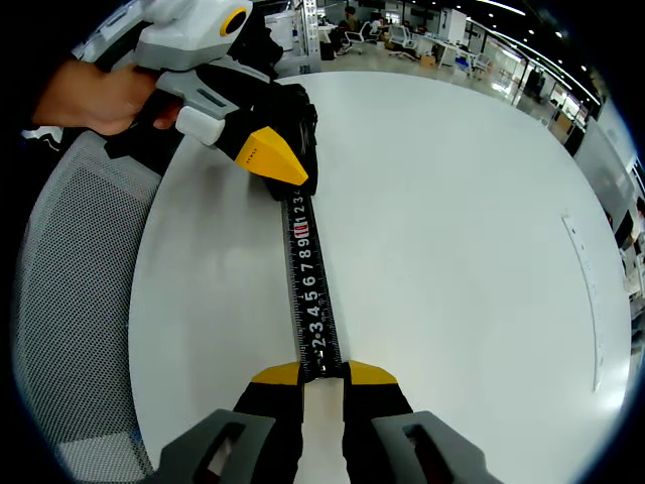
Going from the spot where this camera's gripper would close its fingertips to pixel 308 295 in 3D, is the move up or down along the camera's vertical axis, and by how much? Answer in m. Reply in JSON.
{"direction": "up", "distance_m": 0.038}

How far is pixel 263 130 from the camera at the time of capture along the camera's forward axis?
0.411ft

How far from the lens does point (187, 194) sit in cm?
20.1

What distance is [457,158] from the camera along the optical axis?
196 millimetres

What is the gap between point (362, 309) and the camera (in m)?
0.141

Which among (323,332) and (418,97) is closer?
(323,332)

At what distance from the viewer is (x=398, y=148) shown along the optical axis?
20.2cm

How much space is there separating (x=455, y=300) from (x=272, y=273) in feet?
0.460

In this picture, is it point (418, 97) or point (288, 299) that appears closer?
point (288, 299)

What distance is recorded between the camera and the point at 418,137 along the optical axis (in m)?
0.211

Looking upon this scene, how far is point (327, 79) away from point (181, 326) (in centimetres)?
47.2

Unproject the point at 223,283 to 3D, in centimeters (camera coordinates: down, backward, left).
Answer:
(2.2, -15.5, 8.1)

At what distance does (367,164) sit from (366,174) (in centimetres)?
1.5

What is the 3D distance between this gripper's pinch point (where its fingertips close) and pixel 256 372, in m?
0.055

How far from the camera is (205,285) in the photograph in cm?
15.5

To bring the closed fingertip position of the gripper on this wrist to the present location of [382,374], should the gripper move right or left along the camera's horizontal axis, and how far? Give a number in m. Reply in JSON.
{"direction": "right", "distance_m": 0.022}

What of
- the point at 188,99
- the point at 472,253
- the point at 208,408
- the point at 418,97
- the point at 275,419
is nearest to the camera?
the point at 275,419

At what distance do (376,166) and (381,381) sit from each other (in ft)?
0.602

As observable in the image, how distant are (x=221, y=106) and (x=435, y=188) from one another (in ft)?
0.652

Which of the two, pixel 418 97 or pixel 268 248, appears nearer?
pixel 268 248

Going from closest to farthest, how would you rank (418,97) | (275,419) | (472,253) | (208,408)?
(275,419)
(208,408)
(472,253)
(418,97)

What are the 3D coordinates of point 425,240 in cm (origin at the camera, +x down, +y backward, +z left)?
(-1.3, -15.8, -8.1)

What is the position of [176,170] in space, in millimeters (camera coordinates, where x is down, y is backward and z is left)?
(-117, -224, 204)

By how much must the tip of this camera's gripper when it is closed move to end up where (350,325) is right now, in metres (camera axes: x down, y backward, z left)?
(-0.015, -0.012, -0.013)

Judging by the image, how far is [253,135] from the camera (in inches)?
4.67

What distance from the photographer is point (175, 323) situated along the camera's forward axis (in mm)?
143

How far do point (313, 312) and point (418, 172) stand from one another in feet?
0.547
